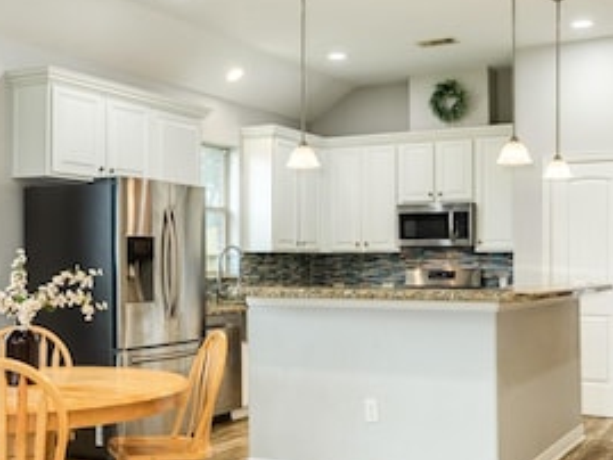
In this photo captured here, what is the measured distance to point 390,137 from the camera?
8.14 meters

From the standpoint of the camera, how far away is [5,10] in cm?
547

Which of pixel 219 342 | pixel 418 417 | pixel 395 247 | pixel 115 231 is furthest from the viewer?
pixel 395 247

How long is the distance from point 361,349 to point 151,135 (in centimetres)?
251

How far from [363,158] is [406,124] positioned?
613 millimetres

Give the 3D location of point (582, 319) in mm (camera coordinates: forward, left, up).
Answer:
(6858, -2078, -678)

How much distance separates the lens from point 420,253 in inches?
324

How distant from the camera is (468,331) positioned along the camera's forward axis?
14.6 ft

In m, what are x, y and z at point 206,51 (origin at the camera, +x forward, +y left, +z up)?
(6.94, 0.75, 1.34)

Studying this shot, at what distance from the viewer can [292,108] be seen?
8.63m

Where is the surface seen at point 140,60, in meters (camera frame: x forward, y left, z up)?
(6.64, 1.18, 1.21)

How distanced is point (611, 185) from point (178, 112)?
3221 mm

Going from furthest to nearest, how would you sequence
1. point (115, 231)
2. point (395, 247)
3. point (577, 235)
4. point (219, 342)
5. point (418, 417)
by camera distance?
point (395, 247) → point (577, 235) → point (115, 231) → point (418, 417) → point (219, 342)

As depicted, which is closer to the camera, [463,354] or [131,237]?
[463,354]

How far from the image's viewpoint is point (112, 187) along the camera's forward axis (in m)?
5.54

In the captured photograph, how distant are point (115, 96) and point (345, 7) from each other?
64.4 inches

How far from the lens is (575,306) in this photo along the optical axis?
5841mm

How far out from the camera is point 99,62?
21.1 ft

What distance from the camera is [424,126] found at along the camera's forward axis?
26.9 ft

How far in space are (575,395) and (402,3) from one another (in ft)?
9.09

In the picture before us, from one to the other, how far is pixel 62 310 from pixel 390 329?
7.13ft

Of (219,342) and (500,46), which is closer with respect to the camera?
(219,342)

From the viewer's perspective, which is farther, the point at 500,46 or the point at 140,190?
the point at 500,46
